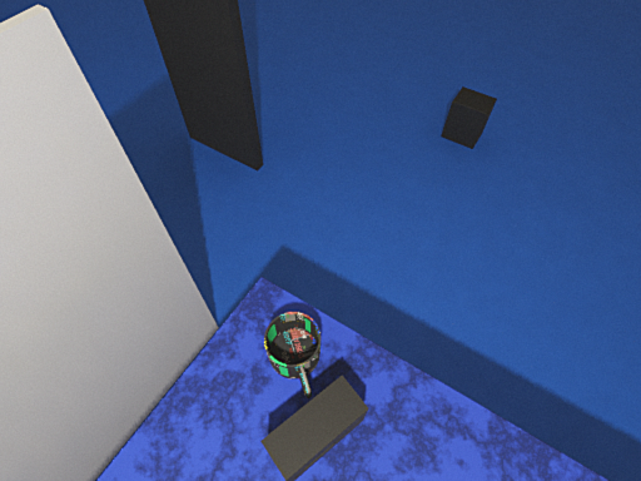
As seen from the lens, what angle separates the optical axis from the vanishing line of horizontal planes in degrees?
about 56 deg
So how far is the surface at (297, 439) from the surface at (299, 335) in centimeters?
about 18.6 cm
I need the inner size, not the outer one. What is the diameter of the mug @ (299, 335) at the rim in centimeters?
about 8.0 cm
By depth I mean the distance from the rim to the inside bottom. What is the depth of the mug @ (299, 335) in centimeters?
about 6.2 cm
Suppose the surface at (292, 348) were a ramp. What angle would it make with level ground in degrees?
about 0 deg
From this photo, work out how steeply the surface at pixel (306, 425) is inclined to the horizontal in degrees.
about 0 deg
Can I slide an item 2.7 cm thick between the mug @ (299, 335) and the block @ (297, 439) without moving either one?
no
